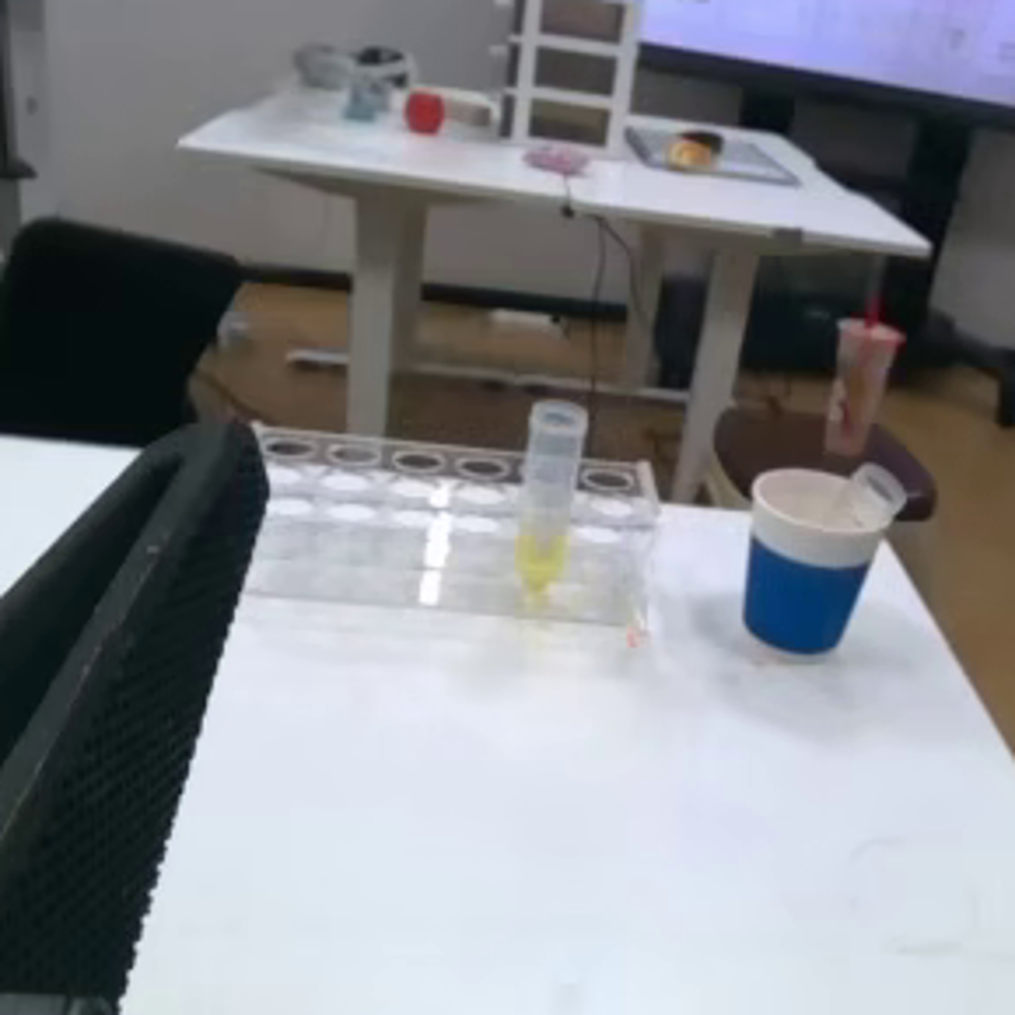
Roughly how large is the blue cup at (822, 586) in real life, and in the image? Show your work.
True size ≈ 10.3 cm
Edge pixels: (818, 651), (830, 473)
Apparent size = √((830 - 818)² + (651 - 473)²) = 178 px
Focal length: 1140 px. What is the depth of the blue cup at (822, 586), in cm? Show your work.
Depth = focal length × true size / apparent size = 1140 × 10.3 / 178 = 66.0 cm
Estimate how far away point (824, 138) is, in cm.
325.0
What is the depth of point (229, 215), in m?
3.421
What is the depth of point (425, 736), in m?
0.548
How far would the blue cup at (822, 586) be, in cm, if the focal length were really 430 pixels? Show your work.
Depth = focal length × true size / apparent size = 430 × 10.3 / 178 = 24.9 cm
